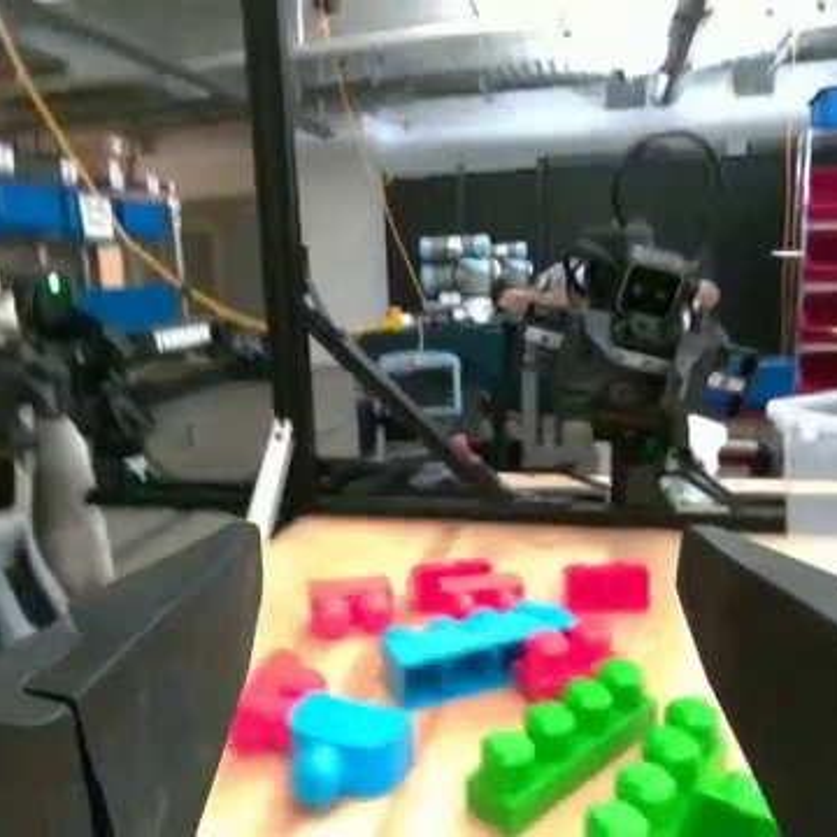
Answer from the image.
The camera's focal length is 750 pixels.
Would the gripper be moving away from the red two-stud block @ (282,682) if it traveled left? True or false?
False
Assuming the camera doesn't move, which way should the green block @ (582,728) be pushed sideways so it sits in the horizontal centre of the image?
Left
With fingertips that can travel 90 centimetres in a straight line, would the gripper fail to reach the blue block @ (447,659)? True or false?
False
